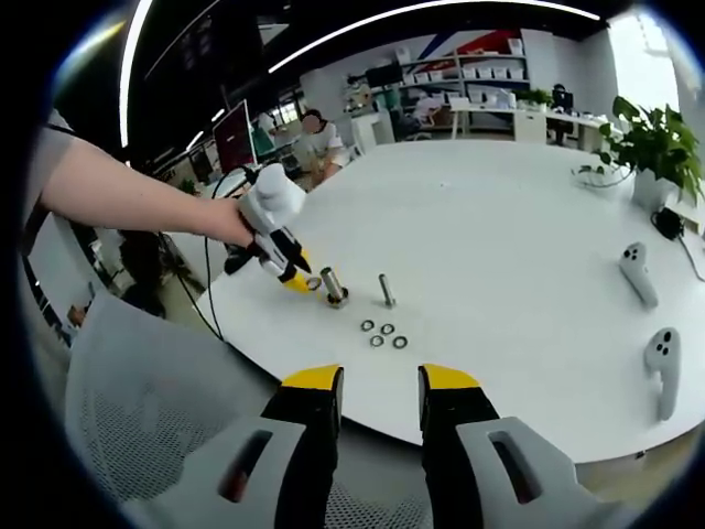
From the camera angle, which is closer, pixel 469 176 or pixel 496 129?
pixel 469 176

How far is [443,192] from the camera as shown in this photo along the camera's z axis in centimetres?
57.6

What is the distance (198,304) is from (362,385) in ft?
1.612

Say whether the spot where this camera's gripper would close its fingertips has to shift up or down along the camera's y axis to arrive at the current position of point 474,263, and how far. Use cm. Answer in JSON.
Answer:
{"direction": "up", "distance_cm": 5.7}

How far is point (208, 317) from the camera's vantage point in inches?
16.79

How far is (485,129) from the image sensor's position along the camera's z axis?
13.537ft

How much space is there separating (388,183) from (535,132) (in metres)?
2.724

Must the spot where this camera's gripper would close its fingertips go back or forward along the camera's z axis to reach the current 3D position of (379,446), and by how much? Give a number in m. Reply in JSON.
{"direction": "forward", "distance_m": 0.066}

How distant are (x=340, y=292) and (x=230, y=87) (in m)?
5.677

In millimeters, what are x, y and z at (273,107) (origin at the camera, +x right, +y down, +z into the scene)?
(-2199, -3613, 4113)

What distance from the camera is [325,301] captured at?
1.252 feet

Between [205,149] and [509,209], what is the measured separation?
5.143m

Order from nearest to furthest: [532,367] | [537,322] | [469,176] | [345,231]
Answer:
[532,367]
[537,322]
[345,231]
[469,176]

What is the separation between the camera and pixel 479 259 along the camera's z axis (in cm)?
36.1

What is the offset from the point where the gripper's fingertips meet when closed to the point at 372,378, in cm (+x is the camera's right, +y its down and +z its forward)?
(-0.7, 8.3, 13.2)

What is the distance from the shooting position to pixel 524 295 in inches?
11.11

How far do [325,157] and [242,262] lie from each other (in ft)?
7.410

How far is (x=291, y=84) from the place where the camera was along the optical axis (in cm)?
399.6

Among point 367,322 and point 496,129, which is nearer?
point 367,322

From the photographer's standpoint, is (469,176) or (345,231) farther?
(469,176)

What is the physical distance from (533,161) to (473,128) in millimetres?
4884

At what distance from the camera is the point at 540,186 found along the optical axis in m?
0.496

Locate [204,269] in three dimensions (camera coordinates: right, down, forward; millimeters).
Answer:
(-1582, 43, 1824)

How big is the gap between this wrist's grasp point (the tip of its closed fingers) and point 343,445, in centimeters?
16.8

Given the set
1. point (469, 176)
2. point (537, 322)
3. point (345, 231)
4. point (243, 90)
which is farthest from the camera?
point (243, 90)

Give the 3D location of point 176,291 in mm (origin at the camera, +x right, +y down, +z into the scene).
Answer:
(-2497, 343, 2236)

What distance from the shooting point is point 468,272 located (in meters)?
0.347
